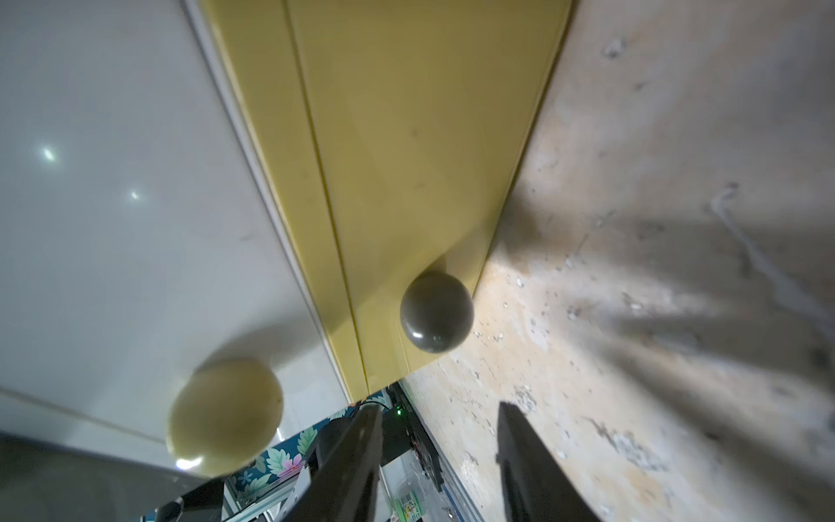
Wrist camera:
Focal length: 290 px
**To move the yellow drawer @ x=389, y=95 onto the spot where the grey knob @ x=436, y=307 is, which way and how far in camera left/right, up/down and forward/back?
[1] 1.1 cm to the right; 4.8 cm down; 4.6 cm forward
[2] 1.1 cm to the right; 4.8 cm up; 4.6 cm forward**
1

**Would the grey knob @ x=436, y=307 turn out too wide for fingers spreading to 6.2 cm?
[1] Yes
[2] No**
2

